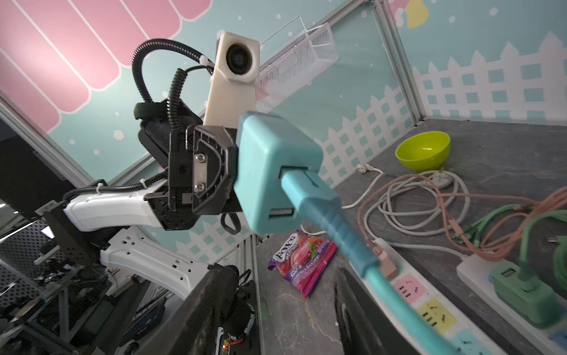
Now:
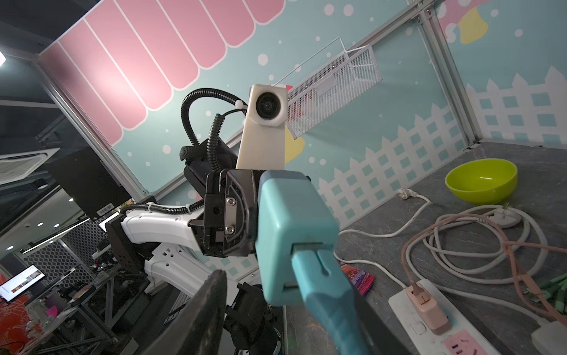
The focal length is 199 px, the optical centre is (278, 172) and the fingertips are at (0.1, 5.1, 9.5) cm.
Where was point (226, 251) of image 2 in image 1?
[196, 209]
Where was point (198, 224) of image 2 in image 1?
[156, 196]
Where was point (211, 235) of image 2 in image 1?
[177, 196]
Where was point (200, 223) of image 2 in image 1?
[159, 194]
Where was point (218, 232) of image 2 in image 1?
[184, 194]
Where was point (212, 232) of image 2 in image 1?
[178, 193]
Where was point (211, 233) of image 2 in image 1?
[177, 194]
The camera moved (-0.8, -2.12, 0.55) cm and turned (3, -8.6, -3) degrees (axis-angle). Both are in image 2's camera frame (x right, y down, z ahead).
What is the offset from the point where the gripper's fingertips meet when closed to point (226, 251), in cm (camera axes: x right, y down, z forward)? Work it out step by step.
Same point in image 1: (196, 209)
Lens distortion: small, but non-square pixels can throw off triangulation
Estimated depth ≈ 16.1 cm
Right of the camera ≈ -4.3 cm
Down from the camera ≈ 6.0 cm
From the fingertips = (right, down, depth) − fingertips = (-4.3, 6.0, 16.1) − (0.1, 5.1, 9.5) = (-4.4, 0.9, 6.6) cm
Between the fingers? no
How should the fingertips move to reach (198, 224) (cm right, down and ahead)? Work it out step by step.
Same point in image 1: (156, 196)
Lens distortion: small, but non-square pixels can throw off triangulation
Estimated depth ≈ 30.7 cm
Right of the camera ≈ -12.5 cm
Down from the camera ≈ 7.5 cm
From the fingertips = (right, down, depth) − fingertips = (-12.5, 7.5, 30.7) − (0.1, 5.1, 9.5) = (-12.6, 2.4, 21.2) cm
Between the fingers? no
